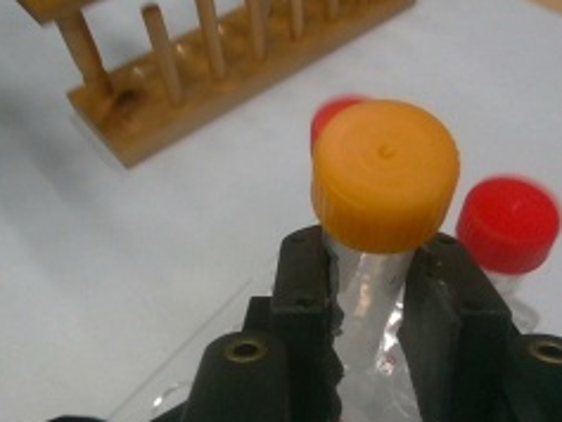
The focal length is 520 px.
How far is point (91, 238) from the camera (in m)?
0.265
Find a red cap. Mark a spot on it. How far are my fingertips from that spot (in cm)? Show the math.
Where the fingertips would meet: at (357, 273), depth ≈ 11.2 cm
Red cap: at (508, 224), depth ≈ 10.8 cm
Ahead = object depth - fingertip depth = 10.8 - 11.2 = -0.4 cm
Right of the fingertips ≈ 3.2 cm
Down from the fingertips ≈ -1.1 cm
Distance = √(ahead² + right² + down²) = √((-0.4)² + 3.2² + (-1.1)²) = 3.4 cm
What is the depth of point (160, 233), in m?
0.266
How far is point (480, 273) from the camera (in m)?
0.088
